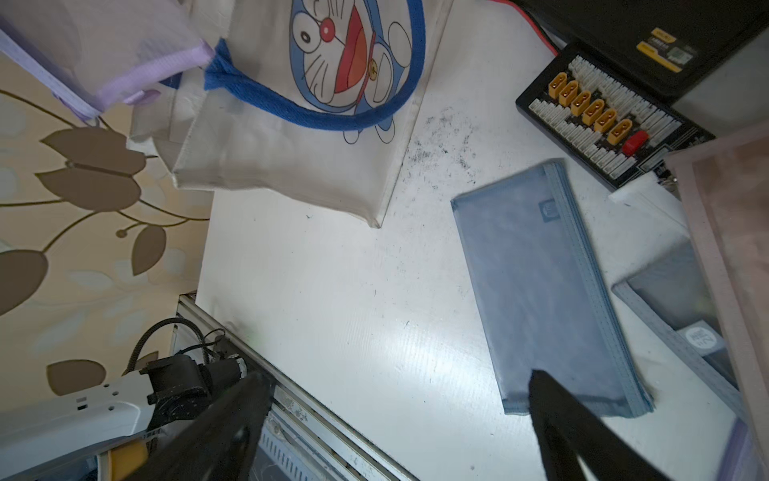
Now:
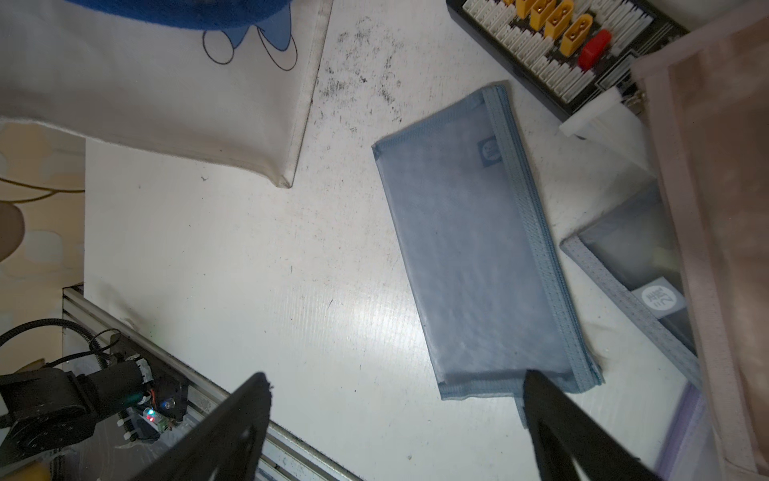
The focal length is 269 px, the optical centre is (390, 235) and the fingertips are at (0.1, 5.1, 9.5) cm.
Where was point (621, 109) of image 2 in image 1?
[658, 187]
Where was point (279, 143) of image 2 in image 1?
[375, 195]
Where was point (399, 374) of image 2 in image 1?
[465, 389]
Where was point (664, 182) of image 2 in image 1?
[696, 245]
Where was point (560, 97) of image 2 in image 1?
[608, 174]
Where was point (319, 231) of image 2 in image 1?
[401, 263]
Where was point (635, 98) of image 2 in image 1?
[669, 181]
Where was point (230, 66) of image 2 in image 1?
[355, 144]
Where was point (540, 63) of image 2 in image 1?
[591, 149]
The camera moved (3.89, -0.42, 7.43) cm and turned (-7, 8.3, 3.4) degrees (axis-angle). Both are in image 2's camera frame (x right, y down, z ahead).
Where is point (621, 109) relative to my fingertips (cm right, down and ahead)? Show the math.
Same point in image 1: (658, 187)
Lens distortion: small, but non-square pixels can throw off triangulation
Estimated depth: about 15.6 cm
Right of the camera: about 13.4 cm
Down from the camera: about -6.8 cm
Offset = (right, down, depth) - fingertips = (13.4, -6.8, 15.6) - (0.1, 5.1, 9.5) = (13.3, -11.9, 6.1) cm
Between the fingers? no
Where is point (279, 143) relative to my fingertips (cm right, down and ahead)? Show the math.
Same point in image 1: (375, 195)
Lens distortion: small
Without the rotation = (375, 195) rotated by (7, -8.3, -3.4) degrees = (331, 162)
Parallax in x = 331 - 279 = 52 px
Pixels from centre = 331 - 390 = -59 px
Depth = (focal length * move right - pixels from centre * move ahead) / parallax = (269 * 3.89 - (-59) * 7.43) / 52 = (1046.41 - (-438.37)) / 52 = 1484.78 / 52 = 28.6 cm
Right of the camera: about -11.9 cm
Down from the camera: about -9.2 cm
Offset = (right, down, depth) - fingertips = (-11.9, -9.2, 28.6) - (0.1, 5.1, 9.5) = (-12.0, -14.3, 19.1) cm
Between the fingers? no
